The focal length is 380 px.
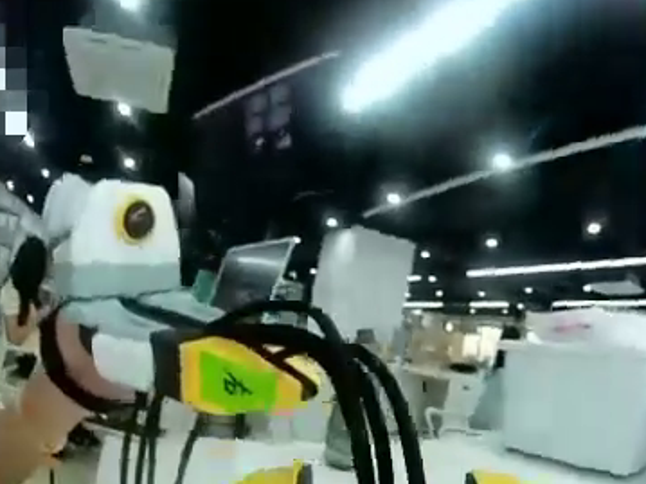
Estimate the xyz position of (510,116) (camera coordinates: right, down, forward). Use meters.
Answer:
(1.493, -1.097, 2.766)

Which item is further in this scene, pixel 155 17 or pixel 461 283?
pixel 461 283

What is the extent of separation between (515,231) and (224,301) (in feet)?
15.323

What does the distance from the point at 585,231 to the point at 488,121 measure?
2353 millimetres

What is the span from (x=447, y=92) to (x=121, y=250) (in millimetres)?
3076

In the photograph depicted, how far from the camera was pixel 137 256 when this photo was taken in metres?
0.194

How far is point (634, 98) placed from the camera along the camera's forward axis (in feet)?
6.427

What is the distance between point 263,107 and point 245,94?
0.313 ft

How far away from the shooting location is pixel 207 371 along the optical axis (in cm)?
12.6

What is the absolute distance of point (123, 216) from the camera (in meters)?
0.186

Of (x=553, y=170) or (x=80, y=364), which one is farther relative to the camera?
(x=553, y=170)

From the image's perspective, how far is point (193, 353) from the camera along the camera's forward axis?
0.128m

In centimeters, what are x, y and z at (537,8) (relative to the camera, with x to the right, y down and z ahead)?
(119.7, -150.4, 174.0)

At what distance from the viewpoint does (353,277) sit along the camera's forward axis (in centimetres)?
528.6

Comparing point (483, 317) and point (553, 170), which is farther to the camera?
point (483, 317)

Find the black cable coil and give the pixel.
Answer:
(382, 450)

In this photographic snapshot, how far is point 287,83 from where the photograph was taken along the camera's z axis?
89.1 cm

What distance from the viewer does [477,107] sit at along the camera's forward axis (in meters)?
2.819
